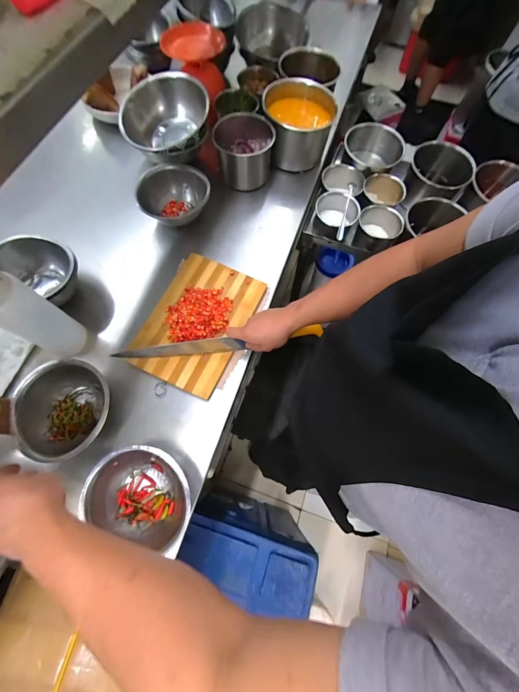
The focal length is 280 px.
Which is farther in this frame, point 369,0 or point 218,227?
point 369,0

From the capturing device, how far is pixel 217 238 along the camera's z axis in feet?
2.530

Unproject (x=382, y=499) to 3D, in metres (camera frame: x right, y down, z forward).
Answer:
(0.102, 0.127, 0.228)

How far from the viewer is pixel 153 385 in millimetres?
575

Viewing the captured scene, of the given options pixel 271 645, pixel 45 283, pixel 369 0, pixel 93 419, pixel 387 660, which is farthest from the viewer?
pixel 369 0

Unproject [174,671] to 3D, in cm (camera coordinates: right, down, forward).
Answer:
(-6.1, 23.4, 19.8)

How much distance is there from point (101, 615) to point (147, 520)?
29.2cm

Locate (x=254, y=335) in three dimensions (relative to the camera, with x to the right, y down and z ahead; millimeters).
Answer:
(-10, -20, 505)

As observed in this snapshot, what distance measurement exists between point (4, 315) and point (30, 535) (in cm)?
32.6

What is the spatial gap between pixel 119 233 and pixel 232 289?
1.154 ft

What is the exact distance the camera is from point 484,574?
0.147m

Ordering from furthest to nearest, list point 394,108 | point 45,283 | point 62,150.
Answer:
point 394,108
point 62,150
point 45,283

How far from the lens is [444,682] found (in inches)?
5.36

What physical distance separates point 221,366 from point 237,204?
461 millimetres

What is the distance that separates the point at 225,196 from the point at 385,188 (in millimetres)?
494

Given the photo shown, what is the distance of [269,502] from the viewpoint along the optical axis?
1.238 m

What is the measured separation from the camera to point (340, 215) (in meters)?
0.815

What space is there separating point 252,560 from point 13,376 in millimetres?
712

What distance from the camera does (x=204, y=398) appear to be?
0.570m

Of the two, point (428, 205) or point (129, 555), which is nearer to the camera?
point (129, 555)

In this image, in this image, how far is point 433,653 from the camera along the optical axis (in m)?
0.150

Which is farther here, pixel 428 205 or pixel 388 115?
pixel 388 115

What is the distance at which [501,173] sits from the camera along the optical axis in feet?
2.646
